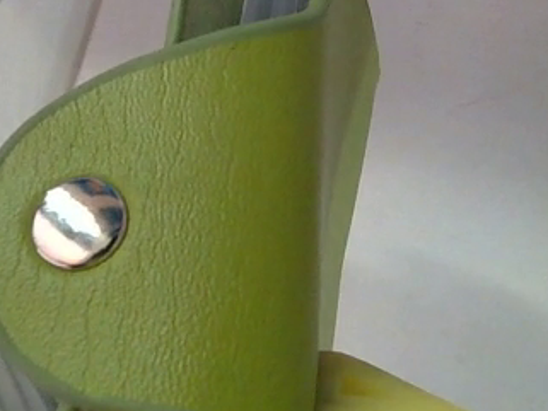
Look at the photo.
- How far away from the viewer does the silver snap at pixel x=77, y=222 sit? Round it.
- 7 centimetres
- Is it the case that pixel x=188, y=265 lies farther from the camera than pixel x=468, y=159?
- No
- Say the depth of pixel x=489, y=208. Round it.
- 22 centimetres
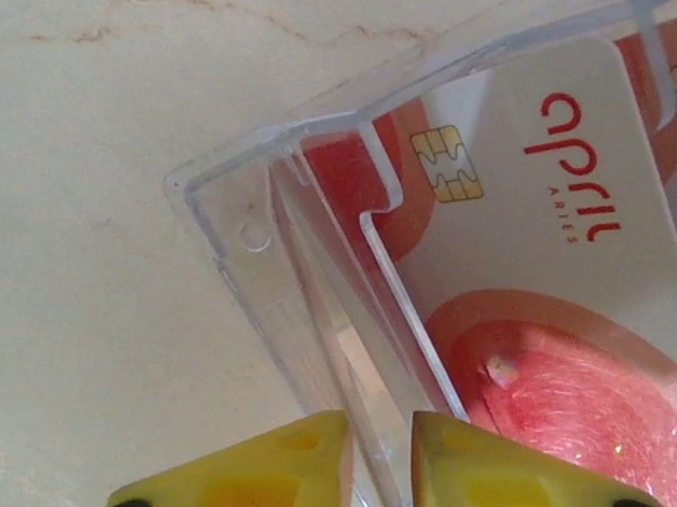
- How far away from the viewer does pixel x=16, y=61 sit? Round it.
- 11 centimetres
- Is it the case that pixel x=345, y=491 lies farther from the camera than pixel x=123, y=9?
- No
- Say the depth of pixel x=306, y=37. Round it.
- 12 centimetres
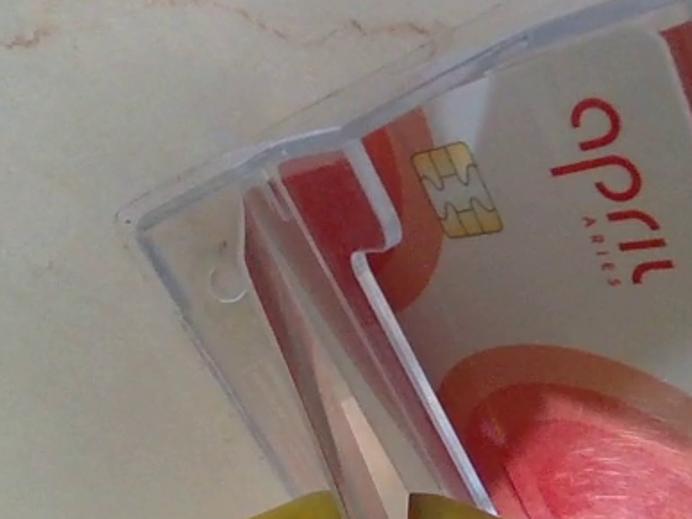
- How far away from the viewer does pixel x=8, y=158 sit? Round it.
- 11 centimetres
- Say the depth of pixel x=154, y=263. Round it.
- 12 centimetres
